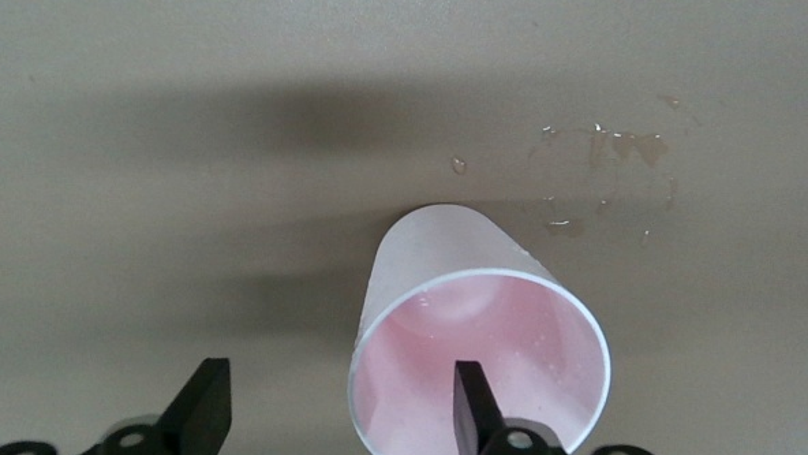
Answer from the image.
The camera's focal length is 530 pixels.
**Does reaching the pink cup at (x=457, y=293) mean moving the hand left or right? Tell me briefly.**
Going by the photo, right.

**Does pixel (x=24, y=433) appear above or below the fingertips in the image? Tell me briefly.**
In the image, pixel (x=24, y=433) is below the fingertips.

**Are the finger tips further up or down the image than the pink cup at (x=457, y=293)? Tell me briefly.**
In the image, the finger tips appear further down.

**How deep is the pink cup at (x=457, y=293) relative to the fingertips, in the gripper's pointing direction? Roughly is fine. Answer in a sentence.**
The pink cup at (x=457, y=293) is 6 cm ahead.

